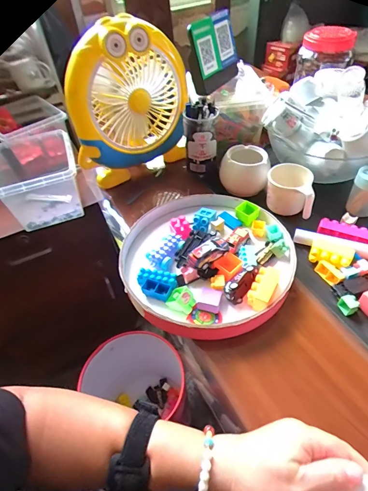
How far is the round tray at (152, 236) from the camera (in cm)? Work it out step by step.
Opposite edges: (119, 267), (296, 267)
Actual span ~ 26.8 cm
Span in the image = 296 - 119 = 177 px
Focal length ~ 310 px
Depth = focal length * actual span / span in the image = 310 * 26.8 / 177 = 46.9 cm
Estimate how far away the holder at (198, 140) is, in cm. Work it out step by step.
Opposite edges: (202, 97), (198, 174)
Actual span ~ 14.9 cm
Span in the image = sqrt((202 - 198)**2 + (174 - 97)**2) = 77 px
Depth = focal length * actual span / span in the image = 310 * 14.9 / 77 = 60.0 cm
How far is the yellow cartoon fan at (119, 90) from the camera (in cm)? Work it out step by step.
Opposite edges: (121, 13), (121, 184)
Actual span ~ 32.0 cm
Span in the image = 184 - 13 = 171 px
Depth = focal length * actual span / span in the image = 310 * 32.0 / 171 = 58.0 cm
